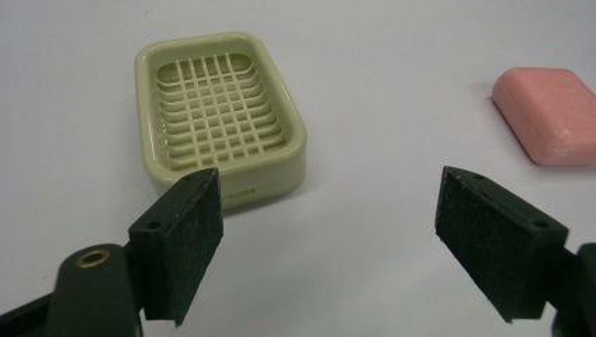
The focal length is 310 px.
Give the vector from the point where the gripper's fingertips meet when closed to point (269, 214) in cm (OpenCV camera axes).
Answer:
(-2.6, 1.8, 5.7)

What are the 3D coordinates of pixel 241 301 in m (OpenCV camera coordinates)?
(-0.027, 0.062, 0.143)

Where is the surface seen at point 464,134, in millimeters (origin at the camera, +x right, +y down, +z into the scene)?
(119, -25, 217)

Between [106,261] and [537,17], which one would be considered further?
[537,17]

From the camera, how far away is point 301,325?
0.138 m

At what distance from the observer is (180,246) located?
70mm

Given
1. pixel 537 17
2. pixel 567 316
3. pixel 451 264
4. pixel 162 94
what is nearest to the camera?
pixel 567 316

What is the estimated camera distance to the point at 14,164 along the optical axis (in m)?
0.180

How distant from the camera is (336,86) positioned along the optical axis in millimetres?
240

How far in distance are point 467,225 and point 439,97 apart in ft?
0.599

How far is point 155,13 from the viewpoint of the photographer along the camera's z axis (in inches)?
11.28

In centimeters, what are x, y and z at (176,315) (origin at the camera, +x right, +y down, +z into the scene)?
(-2.8, 3.3, 6.9)

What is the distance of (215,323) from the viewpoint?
0.448 ft

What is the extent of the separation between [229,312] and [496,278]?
0.111m

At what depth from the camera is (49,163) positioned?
182 mm

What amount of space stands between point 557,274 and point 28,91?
0.301 metres

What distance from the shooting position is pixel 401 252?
16.2 centimetres

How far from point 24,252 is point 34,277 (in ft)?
0.053

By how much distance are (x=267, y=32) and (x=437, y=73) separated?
0.154 metres

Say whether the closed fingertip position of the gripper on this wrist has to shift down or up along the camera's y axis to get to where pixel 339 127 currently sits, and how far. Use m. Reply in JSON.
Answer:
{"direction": "up", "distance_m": 0.037}

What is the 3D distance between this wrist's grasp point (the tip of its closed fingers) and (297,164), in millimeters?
53

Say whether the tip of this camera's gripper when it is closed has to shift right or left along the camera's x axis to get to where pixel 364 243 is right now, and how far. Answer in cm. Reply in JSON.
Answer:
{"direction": "right", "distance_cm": 2.6}

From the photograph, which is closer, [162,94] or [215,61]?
[162,94]

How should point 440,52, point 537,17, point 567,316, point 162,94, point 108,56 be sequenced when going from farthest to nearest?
point 537,17, point 440,52, point 108,56, point 162,94, point 567,316

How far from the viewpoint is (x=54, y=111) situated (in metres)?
0.207

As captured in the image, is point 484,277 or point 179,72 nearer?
point 484,277

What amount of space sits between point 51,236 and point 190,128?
0.295 feet
